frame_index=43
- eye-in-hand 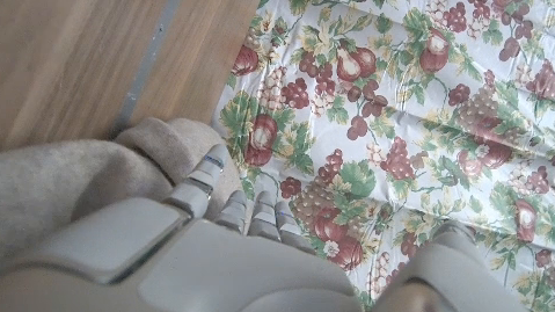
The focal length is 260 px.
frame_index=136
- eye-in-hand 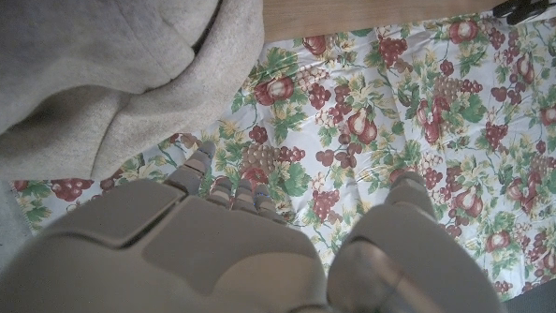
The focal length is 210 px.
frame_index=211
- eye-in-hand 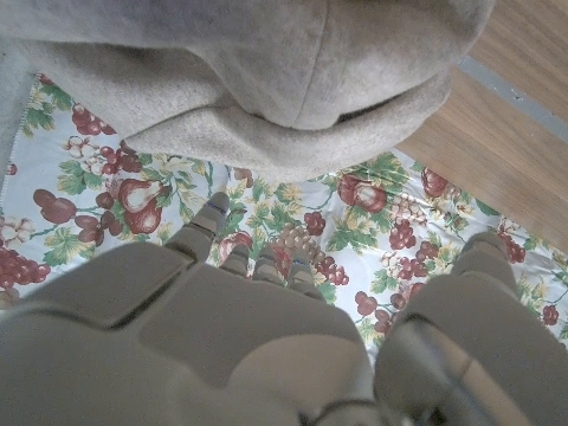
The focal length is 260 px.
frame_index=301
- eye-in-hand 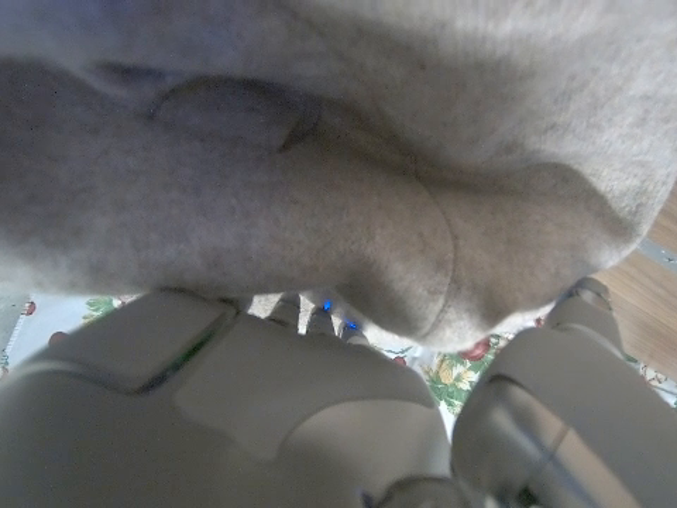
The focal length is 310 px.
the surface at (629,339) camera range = 14.1 in
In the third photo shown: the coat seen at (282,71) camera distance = 4.7 in
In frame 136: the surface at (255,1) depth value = 8.5 in
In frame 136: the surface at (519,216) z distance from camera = 25.3 in
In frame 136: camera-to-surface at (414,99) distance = 21.4 in
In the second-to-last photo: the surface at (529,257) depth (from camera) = 19.3 in
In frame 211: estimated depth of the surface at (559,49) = 6.2 in
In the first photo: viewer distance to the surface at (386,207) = 19.8 in
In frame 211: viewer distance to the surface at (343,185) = 19.3 in
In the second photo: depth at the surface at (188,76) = 8.1 in
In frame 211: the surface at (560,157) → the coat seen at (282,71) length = 12.7 in
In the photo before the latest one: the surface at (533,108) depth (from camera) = 8.3 in
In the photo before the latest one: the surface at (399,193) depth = 18.9 in
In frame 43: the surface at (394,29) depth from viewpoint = 20.9 in
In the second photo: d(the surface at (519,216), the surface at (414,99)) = 21.1 in
